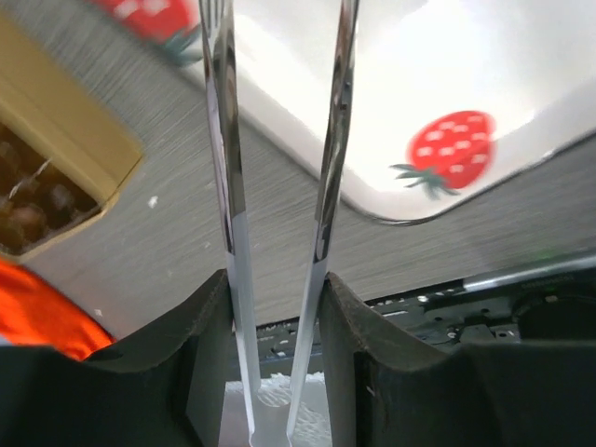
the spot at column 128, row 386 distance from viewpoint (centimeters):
4.7
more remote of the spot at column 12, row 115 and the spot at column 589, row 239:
spot at column 589, row 239
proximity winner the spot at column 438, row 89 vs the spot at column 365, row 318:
spot at column 365, row 318
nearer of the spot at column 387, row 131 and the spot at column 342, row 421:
spot at column 342, row 421
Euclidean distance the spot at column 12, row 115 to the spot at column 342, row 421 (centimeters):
24.9
